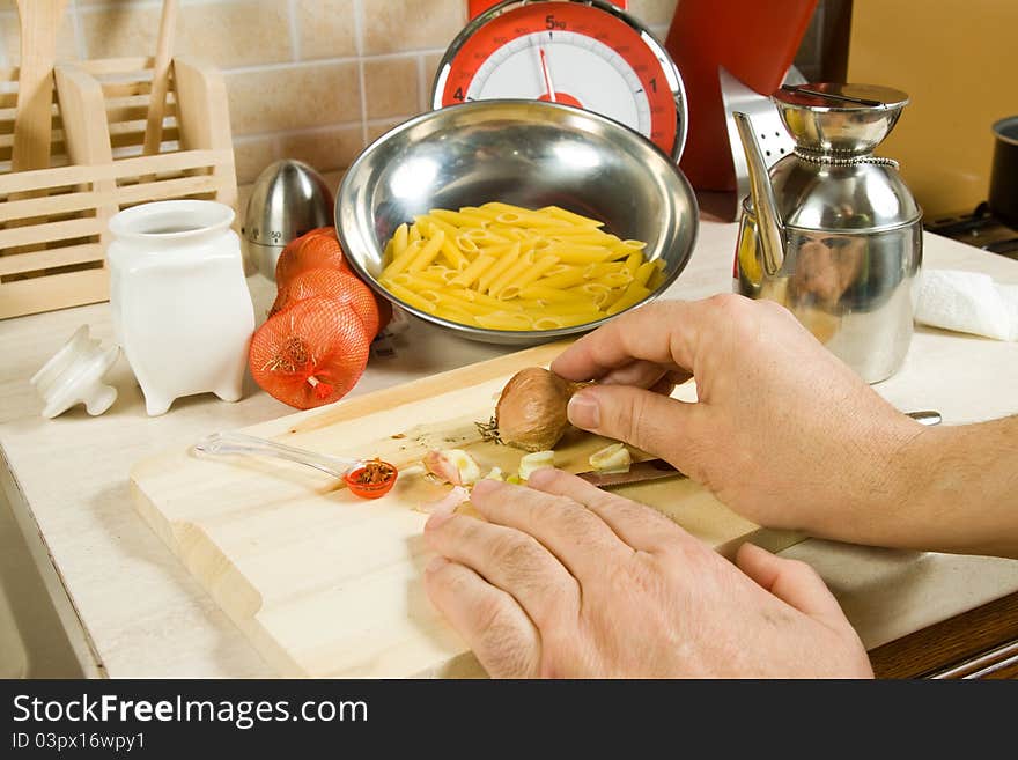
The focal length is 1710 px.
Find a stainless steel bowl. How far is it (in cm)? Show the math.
Pixel: (519, 177)
Endpoints: (339, 187), (690, 187)
Span in the image = 690 - 339 = 351 px
Physical span: about 24.9 cm
Depth = focal length * physical span / span in the image = 1710 * 24.9 / 351 = 121.3 cm
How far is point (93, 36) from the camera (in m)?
1.278
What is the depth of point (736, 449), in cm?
90.6
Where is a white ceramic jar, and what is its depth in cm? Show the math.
Pixel: (181, 300)
Endpoints: (167, 200), (194, 392)
Span in the image = sqrt((194 - 167)^2 + (392 - 200)^2) = 194 px
Physical span: about 11.6 cm
Depth = focal length * physical span / span in the image = 1710 * 11.6 / 194 = 102.2 cm
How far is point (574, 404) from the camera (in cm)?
95.6
